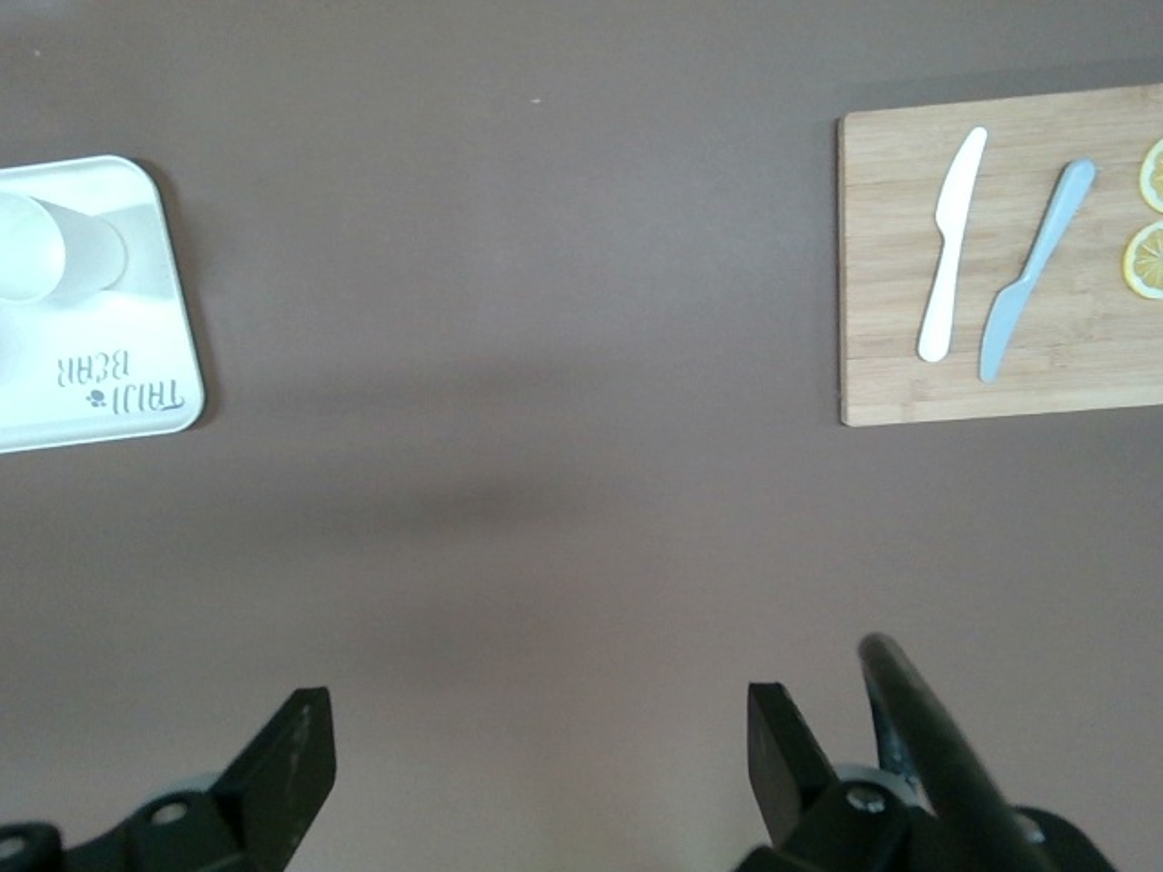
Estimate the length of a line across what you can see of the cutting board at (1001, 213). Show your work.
Real size ≈ 23.9 cm
Edges: (999, 99), (1005, 415)
Apparent size = sqrt((1005 - 999)^2 + (415 - 99)^2) = 316 px
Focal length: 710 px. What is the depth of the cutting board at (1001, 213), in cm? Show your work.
Distance = focal length * real size / apparent size = 710 * 23.9 / 316 = 53.7 cm
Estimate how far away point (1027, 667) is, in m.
0.620
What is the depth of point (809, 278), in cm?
55.6
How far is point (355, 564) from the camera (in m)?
0.615
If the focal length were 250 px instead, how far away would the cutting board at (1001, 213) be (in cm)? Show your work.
Distance = focal length * real size / apparent size = 250 * 23.9 / 316 = 18.9 cm
